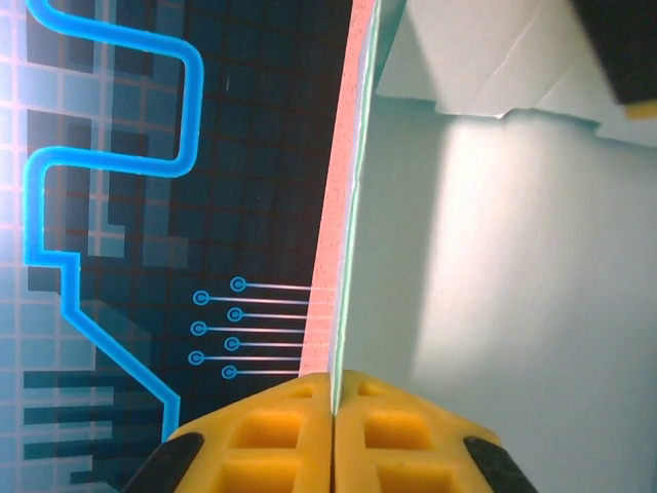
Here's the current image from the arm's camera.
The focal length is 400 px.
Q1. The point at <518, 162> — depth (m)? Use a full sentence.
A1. In this image, the depth of the point at <518, 162> is roughly 0.113 metres.

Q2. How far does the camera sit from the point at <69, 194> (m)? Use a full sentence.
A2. The point at <69, 194> lies at roughly 0.386 metres from the camera.

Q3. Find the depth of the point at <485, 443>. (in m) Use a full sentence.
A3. The point at <485, 443> lies at roughly 0.061 metres from the camera.

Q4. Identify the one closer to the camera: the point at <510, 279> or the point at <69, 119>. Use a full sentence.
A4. Of the point at <510, 279> and the point at <69, 119>, the camera is closer to the point at <510, 279>.

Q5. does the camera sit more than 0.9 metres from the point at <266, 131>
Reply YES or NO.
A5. NO.

